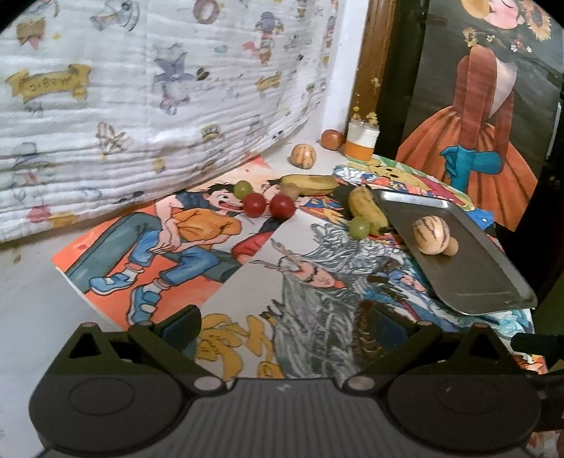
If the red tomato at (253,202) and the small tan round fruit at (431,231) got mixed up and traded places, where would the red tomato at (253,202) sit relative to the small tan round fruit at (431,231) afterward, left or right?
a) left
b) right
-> b) right
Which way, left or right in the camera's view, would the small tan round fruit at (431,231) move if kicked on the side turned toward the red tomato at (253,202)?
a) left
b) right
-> b) right
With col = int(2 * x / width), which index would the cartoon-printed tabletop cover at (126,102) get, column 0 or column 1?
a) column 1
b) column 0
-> b) column 0
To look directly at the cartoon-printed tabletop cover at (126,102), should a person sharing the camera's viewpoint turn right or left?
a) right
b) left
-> b) left
